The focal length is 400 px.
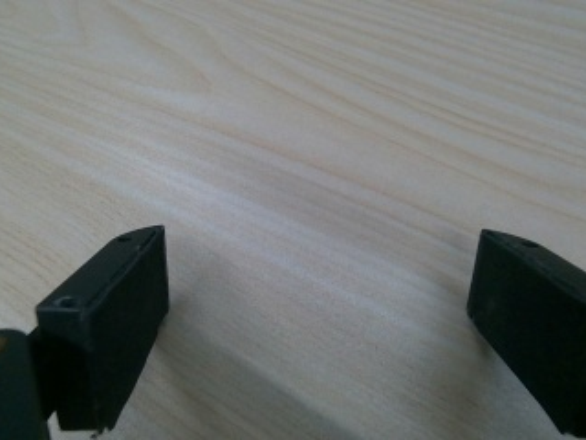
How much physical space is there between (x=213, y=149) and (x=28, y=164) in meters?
0.059

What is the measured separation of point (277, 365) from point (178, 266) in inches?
1.47

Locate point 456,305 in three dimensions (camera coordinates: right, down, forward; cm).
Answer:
(4.3, 2.2, 10.5)

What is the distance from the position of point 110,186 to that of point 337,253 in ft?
0.235

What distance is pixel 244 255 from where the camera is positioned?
0.110 metres

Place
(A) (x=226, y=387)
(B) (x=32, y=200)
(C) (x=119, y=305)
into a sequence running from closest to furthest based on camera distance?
(C) (x=119, y=305), (A) (x=226, y=387), (B) (x=32, y=200)

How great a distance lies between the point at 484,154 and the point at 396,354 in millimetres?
72

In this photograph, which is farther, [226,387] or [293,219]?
[293,219]

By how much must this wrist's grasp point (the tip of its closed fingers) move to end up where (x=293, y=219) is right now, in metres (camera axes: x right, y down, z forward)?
(-0.005, -0.007, 0.004)

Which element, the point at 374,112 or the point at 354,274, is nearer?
the point at 354,274

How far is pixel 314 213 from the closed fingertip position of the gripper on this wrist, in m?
0.010

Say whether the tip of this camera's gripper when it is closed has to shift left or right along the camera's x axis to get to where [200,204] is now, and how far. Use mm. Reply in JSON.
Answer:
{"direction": "left", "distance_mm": 32}

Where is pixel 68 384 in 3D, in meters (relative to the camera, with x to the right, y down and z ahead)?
(-0.035, 0.025, 0.060)

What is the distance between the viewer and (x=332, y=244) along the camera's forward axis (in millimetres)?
113

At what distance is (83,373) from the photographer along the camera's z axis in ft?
0.195

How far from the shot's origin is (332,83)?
14.4 centimetres

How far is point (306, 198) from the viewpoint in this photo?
12.0 cm

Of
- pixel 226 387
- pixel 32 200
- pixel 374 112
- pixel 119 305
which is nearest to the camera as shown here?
pixel 119 305

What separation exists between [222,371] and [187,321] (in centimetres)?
1.5

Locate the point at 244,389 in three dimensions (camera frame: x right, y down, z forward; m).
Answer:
(-0.012, 0.040, 0.094)

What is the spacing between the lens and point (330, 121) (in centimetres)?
13.5

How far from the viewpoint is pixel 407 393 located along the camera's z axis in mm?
94

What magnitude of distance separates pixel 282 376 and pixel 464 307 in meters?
0.050

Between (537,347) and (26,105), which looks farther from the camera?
(26,105)

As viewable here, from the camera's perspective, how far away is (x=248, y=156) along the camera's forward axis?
127mm

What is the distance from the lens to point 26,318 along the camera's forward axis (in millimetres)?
99

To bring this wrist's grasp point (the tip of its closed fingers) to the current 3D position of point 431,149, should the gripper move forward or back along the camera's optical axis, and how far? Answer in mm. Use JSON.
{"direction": "forward", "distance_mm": 18}
